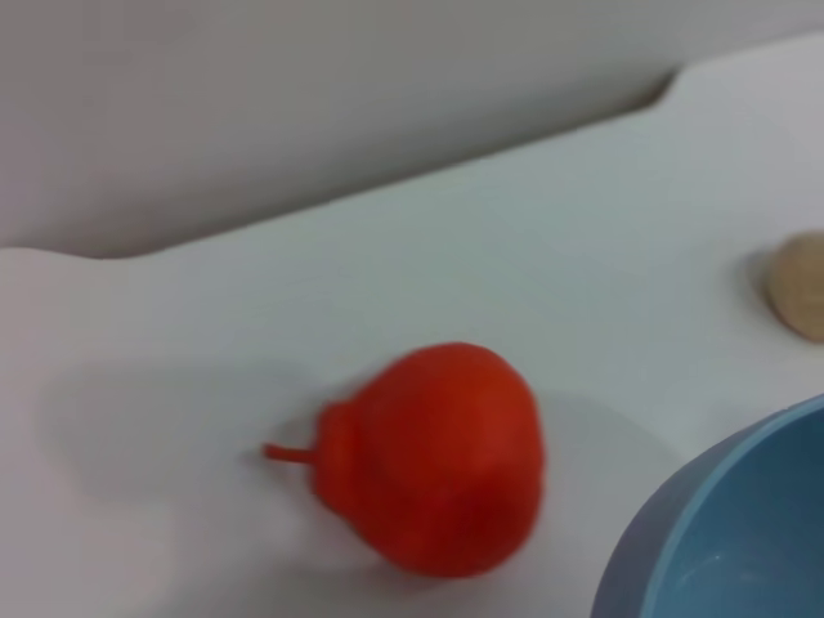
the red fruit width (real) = 7.9 cm.
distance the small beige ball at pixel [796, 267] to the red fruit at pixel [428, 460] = 22.4 cm.
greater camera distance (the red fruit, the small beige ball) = The small beige ball.
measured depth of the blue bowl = 22.9 cm.
